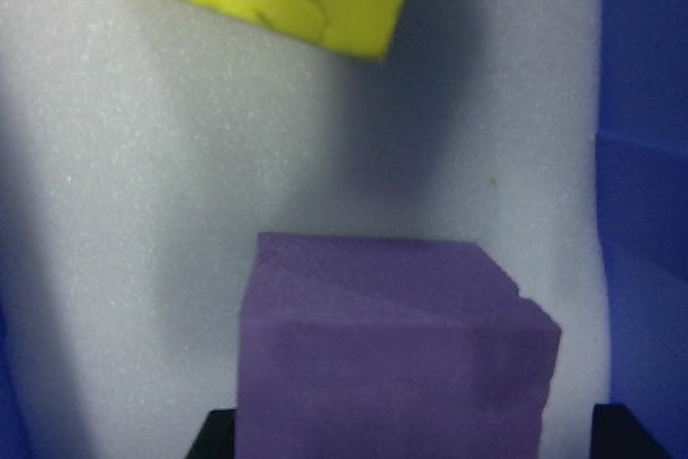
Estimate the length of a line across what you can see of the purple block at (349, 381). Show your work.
Physical span ≈ 5.8 cm
Endpoints: (240, 376), (547, 390)
Span in pixels = sqrt((547 - 240)^2 + (390 - 376)^2) = 307 px
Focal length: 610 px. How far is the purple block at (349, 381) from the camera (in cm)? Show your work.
Distance = focal length * physical span / span in pixels = 610 * 5.8 / 307 = 11.5 cm
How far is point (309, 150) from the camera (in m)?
0.17
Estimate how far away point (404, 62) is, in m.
0.16
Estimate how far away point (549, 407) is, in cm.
19.4
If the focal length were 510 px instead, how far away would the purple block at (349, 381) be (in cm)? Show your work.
Distance = focal length * physical span / span in pixels = 510 * 5.8 / 307 = 9.6 cm
